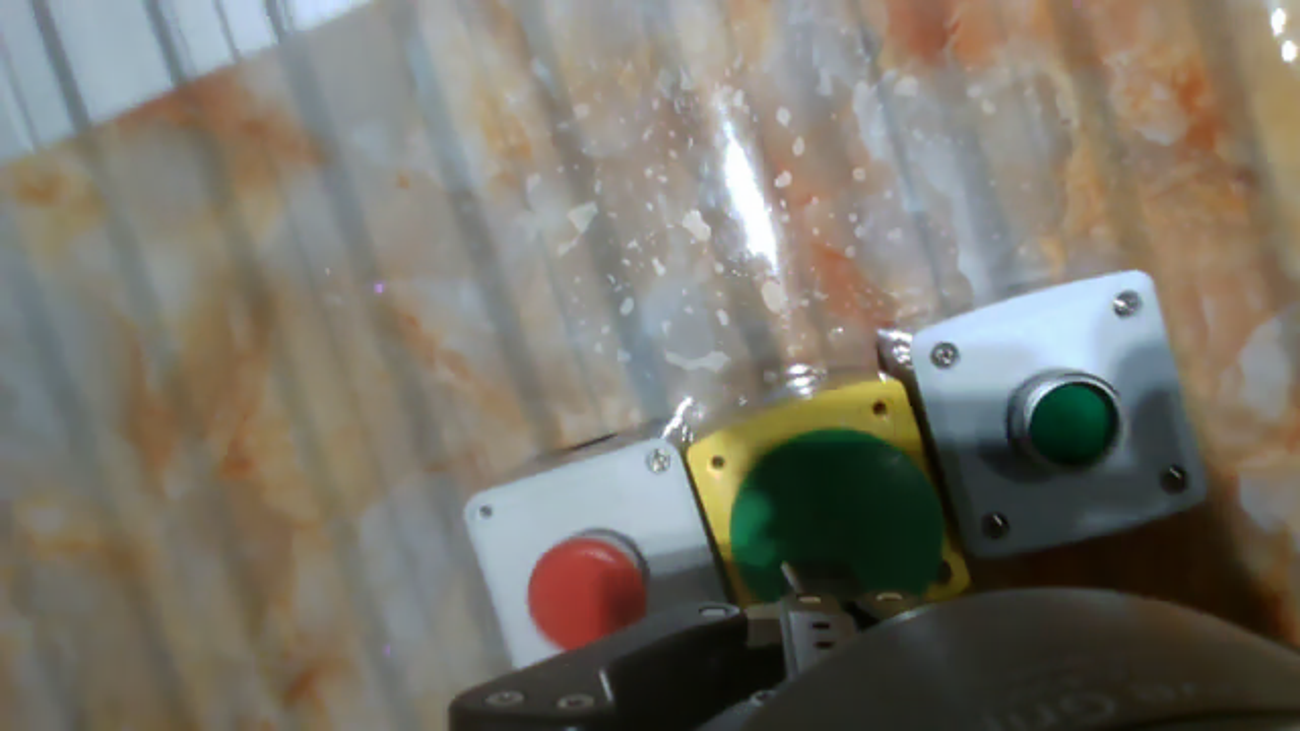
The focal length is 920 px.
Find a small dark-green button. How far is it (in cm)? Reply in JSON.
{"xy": [1077, 415], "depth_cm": 25.6}
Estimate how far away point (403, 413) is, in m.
0.359
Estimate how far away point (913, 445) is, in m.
0.275
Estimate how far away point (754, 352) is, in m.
0.345
